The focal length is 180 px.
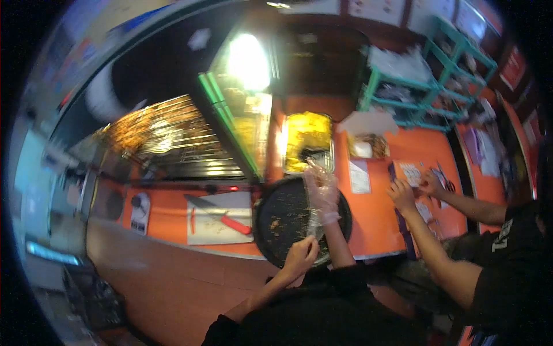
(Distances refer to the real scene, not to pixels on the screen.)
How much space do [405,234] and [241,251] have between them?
62.2cm

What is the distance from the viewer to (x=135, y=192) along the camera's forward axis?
0.745m

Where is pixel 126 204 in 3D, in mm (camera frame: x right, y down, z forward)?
(-889, 147, 733)

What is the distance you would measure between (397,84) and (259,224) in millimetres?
774

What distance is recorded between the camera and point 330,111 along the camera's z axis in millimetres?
1052

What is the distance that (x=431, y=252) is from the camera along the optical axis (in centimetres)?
31.6

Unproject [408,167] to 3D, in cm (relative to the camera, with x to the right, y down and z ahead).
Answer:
(53.6, -5.1, 59.7)

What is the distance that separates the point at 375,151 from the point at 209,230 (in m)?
0.765

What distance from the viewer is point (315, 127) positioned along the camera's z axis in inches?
27.96

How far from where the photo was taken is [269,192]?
652 millimetres

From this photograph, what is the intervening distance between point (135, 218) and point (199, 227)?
0.427 meters

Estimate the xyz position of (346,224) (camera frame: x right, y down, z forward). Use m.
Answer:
(0.232, 0.156, 0.570)

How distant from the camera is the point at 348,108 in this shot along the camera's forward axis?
1.161 metres

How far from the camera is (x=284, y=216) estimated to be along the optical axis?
62.6cm

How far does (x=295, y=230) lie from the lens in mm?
619

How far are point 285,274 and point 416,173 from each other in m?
0.650

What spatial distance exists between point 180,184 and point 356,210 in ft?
2.466

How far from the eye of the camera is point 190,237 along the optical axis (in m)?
0.666
